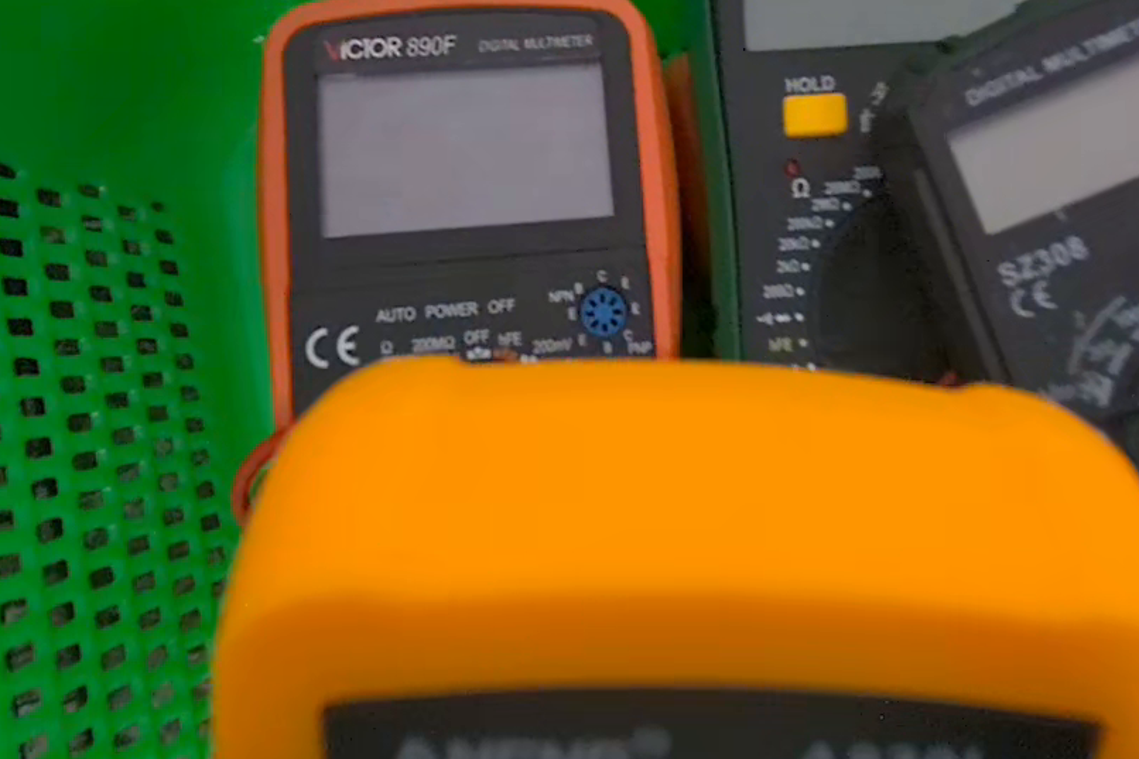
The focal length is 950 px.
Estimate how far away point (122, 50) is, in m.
0.199
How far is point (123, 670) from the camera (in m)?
0.187
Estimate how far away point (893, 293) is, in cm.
18.0
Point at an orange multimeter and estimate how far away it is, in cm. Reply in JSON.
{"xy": [469, 215], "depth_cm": 18.1}
